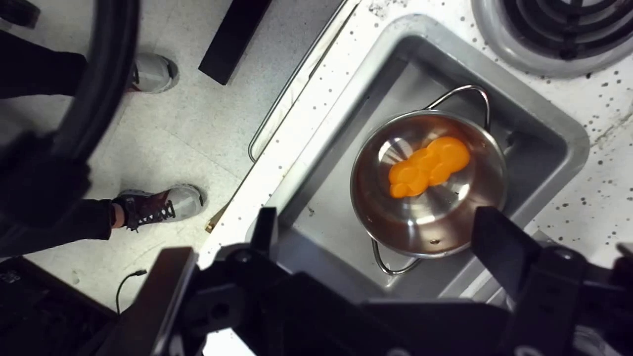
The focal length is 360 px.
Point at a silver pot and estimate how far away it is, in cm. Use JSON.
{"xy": [420, 232], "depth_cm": 34.4}
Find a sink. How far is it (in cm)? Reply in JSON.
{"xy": [321, 218], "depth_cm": 39.2}
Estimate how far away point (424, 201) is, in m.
0.348
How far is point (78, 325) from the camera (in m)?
1.054
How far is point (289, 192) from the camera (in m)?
0.312
